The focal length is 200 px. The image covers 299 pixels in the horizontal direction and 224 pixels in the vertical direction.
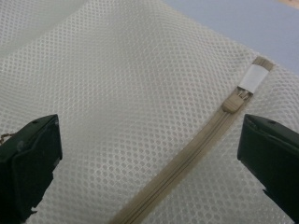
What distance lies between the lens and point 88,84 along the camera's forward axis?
16.3 cm

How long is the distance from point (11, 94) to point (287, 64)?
22.8cm

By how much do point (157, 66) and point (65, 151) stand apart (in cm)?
9.8

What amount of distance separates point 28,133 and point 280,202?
0.096m

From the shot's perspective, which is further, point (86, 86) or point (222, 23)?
point (222, 23)

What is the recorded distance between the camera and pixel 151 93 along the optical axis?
0.525 feet

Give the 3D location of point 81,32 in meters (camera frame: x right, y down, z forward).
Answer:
(-0.064, -0.076, 0.187)

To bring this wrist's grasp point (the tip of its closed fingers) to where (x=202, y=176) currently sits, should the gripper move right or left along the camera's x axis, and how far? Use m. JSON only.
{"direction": "right", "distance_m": 0.034}

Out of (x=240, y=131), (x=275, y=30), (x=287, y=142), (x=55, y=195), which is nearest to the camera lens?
(x=287, y=142)

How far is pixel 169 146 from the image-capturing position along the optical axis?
0.142m

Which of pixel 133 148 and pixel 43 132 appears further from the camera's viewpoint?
pixel 133 148

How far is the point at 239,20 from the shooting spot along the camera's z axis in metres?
0.200

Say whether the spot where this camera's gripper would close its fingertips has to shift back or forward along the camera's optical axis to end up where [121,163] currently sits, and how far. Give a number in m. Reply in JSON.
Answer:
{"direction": "forward", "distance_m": 0.022}

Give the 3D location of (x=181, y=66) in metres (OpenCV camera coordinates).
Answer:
(0.026, -0.037, 0.169)

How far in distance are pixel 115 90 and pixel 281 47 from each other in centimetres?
14.9

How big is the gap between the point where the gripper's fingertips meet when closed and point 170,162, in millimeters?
39

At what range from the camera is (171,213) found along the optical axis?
122mm

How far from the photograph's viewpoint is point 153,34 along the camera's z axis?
0.601 feet

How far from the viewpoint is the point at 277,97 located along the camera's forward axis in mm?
157

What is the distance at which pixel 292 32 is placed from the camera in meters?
0.194

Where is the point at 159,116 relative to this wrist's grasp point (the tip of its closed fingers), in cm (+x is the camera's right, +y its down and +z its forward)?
(0.8, -0.3, 3.9)

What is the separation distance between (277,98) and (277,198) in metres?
0.101

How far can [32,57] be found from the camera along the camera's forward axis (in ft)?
0.563

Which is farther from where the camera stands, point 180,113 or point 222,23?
point 222,23

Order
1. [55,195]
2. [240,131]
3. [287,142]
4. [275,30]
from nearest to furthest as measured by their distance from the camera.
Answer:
[287,142]
[55,195]
[240,131]
[275,30]

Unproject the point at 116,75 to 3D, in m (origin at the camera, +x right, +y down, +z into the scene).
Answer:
(-0.028, -0.031, 0.167)

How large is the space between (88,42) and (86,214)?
142 mm
